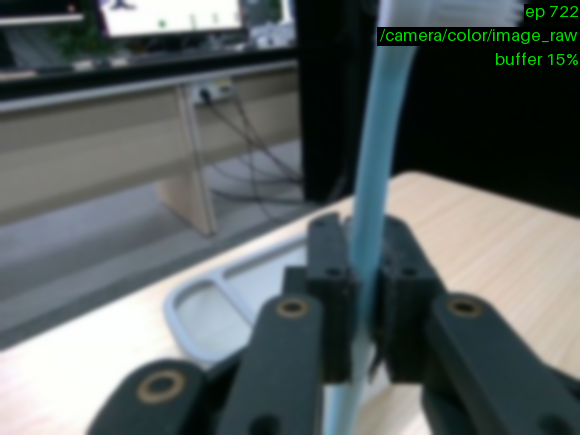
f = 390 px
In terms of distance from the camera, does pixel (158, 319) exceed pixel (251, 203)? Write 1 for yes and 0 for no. 0
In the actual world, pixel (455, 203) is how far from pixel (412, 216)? Looks like 7.7 cm.
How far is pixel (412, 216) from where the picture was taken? Looks like 53.1 cm.
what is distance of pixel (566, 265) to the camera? Around 40.2 cm.
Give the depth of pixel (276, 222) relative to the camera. Around 198.2 cm.
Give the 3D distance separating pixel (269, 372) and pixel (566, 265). The distance is about 46.2 cm.
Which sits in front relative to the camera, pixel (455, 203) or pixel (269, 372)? Going with pixel (269, 372).
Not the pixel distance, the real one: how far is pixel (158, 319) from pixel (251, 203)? Best guess: 181.1 cm.
